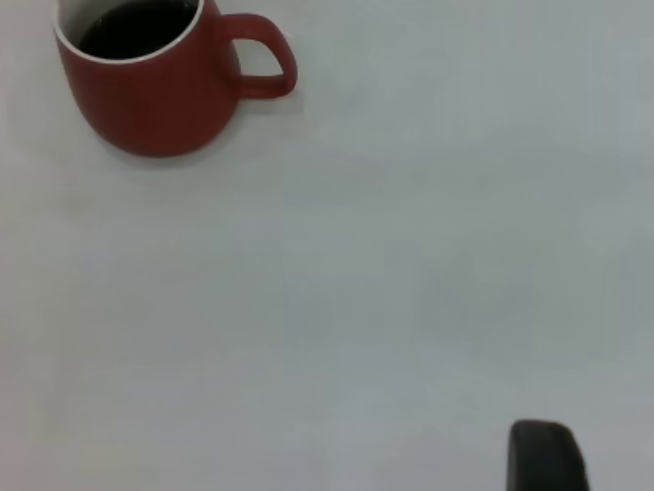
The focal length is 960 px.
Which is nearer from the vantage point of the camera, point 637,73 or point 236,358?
point 236,358

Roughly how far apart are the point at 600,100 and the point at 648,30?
2.43 inches

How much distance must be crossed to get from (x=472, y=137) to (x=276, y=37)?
12.5cm

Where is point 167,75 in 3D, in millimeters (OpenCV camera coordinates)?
(-82, -88, 499)

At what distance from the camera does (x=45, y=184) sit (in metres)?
0.553

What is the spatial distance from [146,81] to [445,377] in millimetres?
215

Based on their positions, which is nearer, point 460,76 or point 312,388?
point 312,388

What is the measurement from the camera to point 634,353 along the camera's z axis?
48.3 centimetres

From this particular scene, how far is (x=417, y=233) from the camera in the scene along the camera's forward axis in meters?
0.523

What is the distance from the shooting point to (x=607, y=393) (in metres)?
0.474

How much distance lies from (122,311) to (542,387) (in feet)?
0.722

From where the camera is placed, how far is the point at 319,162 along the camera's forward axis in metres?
0.549

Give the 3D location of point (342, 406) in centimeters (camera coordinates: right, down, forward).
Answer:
(0.8, 8.0, 48.1)

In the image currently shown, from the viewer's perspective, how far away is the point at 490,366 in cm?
48.5

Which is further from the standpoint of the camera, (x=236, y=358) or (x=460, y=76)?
(x=460, y=76)

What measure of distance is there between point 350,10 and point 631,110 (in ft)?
0.597

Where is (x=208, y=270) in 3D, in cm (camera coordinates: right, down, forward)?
(-6.4, 1.3, 52.2)

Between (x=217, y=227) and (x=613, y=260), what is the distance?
0.705 ft

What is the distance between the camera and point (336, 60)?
1.907 ft

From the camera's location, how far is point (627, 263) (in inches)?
19.93

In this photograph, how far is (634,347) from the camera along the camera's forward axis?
484mm
